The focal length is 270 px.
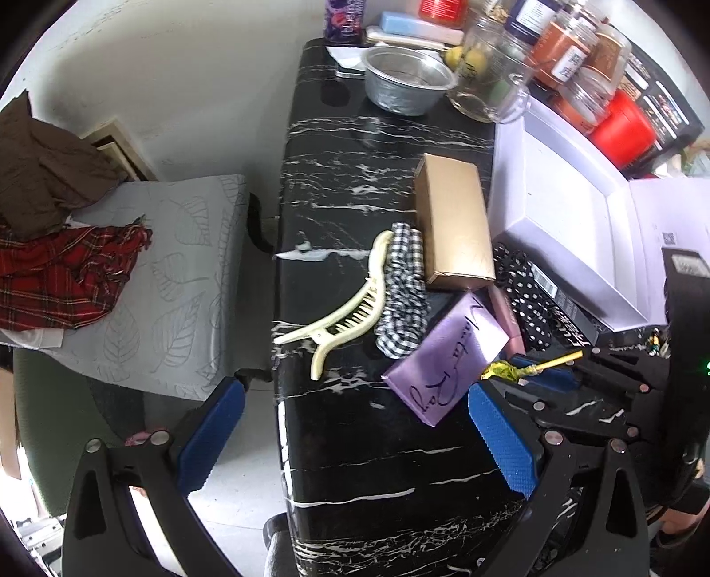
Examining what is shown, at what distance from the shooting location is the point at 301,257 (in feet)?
0.638

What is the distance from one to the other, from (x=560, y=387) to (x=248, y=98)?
0.622m

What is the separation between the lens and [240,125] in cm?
45.9

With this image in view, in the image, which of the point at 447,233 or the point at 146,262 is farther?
the point at 146,262

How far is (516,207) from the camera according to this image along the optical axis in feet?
0.561

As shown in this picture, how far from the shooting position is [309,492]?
0.159 metres

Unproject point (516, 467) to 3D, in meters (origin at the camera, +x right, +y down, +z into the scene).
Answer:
(0.053, 0.054, 0.065)

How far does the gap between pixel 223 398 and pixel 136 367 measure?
49.9 cm

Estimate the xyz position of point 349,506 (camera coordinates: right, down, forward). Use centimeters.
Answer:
(-0.3, 15.1, 15.9)

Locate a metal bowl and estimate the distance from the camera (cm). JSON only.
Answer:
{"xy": [408, 84], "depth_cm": 17.9}

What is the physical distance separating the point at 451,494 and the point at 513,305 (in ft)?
0.519

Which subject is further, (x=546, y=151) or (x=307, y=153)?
(x=546, y=151)

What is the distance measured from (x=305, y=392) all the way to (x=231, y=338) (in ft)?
1.214

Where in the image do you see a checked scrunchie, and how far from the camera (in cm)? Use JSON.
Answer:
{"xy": [400, 293], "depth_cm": 17.2}

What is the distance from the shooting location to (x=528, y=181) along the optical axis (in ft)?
0.768

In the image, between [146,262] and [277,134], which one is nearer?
[146,262]

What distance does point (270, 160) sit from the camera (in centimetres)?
58.4

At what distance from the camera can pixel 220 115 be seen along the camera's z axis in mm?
419

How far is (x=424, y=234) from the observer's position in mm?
186

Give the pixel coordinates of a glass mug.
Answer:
[483,79]
